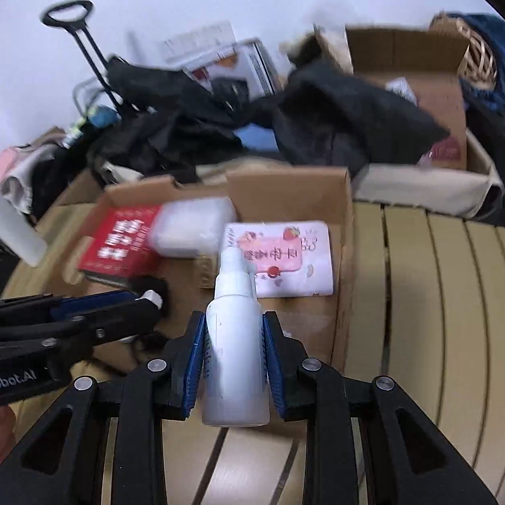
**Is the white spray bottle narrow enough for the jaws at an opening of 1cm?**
Nope.

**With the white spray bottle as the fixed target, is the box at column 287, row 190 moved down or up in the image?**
Down.

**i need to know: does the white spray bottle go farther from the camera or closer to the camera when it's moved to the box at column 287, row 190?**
Farther.

